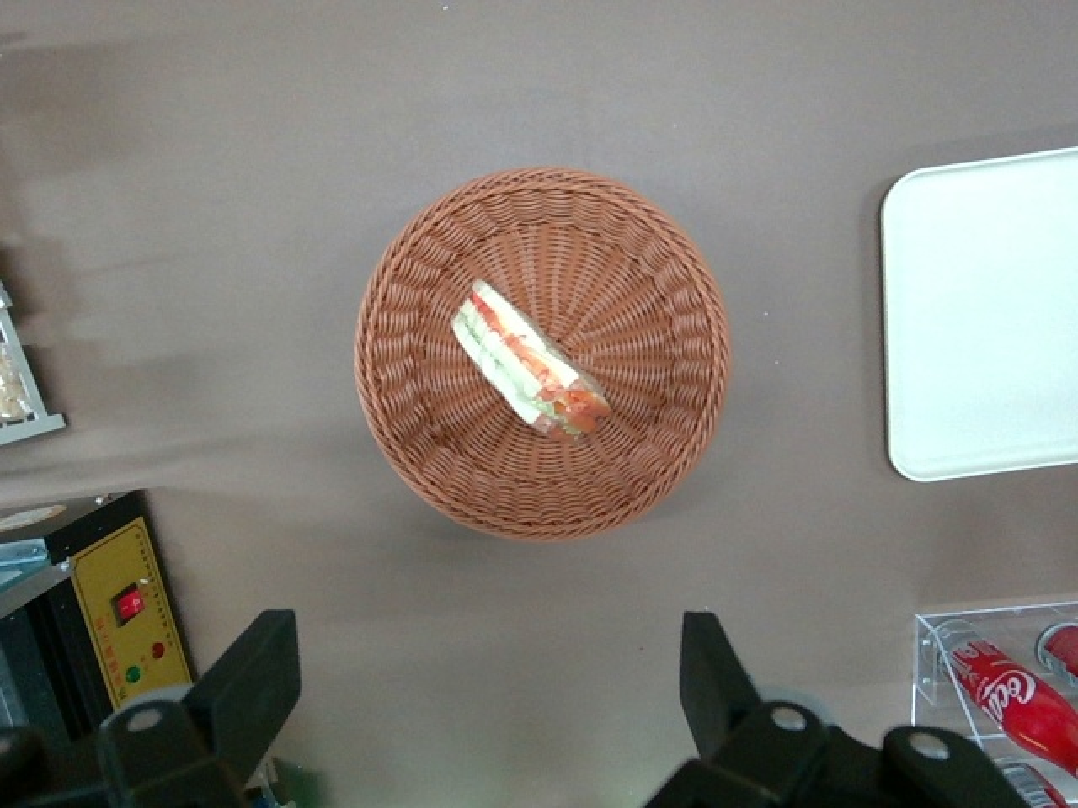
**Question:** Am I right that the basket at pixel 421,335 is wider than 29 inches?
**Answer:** No.

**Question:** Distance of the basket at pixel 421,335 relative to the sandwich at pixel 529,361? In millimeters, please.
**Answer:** My estimate is 133 millimeters.

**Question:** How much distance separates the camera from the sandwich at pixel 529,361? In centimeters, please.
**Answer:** Estimated at 46.4 centimeters.

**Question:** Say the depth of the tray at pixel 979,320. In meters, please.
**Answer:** Estimated at 0.555 meters.

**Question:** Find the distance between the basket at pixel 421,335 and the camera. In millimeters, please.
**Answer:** Looks like 554 millimeters.

